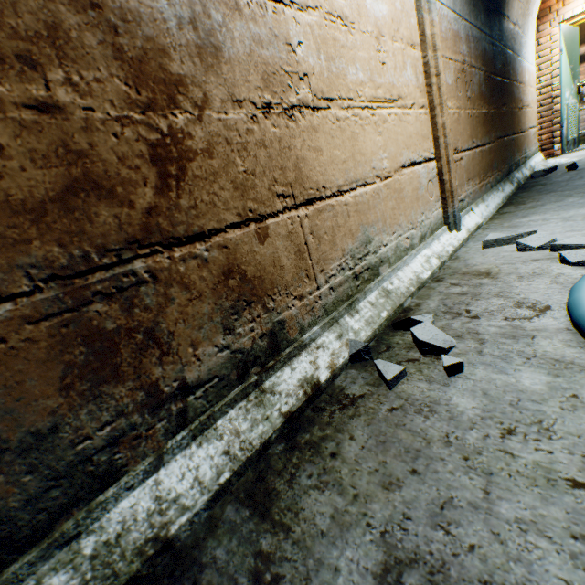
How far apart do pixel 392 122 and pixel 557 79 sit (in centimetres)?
617

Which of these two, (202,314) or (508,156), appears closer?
(202,314)

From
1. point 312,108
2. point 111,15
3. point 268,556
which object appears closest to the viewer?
point 268,556

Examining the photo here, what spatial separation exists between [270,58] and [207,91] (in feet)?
1.02

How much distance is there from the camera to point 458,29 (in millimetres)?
2275

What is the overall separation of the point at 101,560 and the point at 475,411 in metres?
0.91

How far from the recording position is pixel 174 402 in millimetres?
746

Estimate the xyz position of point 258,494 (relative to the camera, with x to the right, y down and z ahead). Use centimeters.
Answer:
(-8, 50, 72)

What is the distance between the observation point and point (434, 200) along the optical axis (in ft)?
6.45

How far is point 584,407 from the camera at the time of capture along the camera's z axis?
0.69 m

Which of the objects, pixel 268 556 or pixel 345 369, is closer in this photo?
pixel 268 556

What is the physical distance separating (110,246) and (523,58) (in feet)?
20.8

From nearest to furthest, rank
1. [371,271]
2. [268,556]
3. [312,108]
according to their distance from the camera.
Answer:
[268,556] → [312,108] → [371,271]

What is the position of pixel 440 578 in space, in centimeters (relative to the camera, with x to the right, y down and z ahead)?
(24, 47, 48)

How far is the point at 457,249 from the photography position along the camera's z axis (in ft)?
6.62

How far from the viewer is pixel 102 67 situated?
24.8 inches

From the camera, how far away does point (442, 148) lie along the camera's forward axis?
6.43ft

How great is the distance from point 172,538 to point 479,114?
11.9 ft

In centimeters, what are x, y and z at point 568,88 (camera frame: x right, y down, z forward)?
(509, -378, 541)

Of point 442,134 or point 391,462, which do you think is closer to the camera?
point 391,462

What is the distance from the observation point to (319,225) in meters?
1.14

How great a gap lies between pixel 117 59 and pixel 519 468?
1.23 meters

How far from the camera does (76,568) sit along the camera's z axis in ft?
1.87
